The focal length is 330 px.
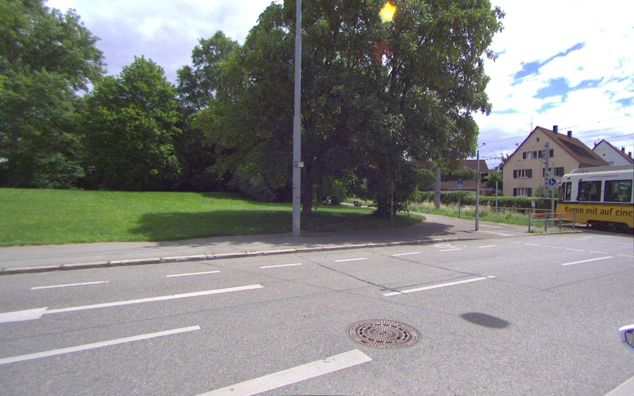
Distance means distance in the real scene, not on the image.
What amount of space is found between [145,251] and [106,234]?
10.7ft

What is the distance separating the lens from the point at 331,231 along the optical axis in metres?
13.1

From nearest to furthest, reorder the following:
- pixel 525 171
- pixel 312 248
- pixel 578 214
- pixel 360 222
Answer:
pixel 312 248 → pixel 360 222 → pixel 578 214 → pixel 525 171

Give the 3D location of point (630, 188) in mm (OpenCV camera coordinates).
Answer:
(17516, -659, 18281)

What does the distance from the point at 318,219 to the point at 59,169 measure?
119 ft

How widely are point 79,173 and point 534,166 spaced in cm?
6273

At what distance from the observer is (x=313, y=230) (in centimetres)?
1358

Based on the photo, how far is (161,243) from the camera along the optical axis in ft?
32.2

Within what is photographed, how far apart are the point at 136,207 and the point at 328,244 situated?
1396 centimetres

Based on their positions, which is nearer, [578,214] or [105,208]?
[105,208]

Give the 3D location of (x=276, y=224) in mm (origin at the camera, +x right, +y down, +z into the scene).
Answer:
(-1870, 1013, 14284)

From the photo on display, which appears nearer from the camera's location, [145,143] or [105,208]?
[105,208]

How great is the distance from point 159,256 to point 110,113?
31.5m

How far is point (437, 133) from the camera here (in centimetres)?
1418

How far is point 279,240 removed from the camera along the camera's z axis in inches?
421

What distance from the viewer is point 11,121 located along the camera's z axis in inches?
1531

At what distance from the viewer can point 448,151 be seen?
17226 mm

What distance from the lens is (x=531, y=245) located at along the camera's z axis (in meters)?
11.3

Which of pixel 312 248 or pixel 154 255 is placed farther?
pixel 312 248

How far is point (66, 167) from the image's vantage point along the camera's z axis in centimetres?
3732

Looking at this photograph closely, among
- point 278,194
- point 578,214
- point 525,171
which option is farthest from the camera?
point 525,171

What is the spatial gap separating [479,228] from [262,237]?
37.1 ft

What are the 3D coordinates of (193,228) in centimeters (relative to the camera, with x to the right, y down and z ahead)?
(-481, 103, 1245)
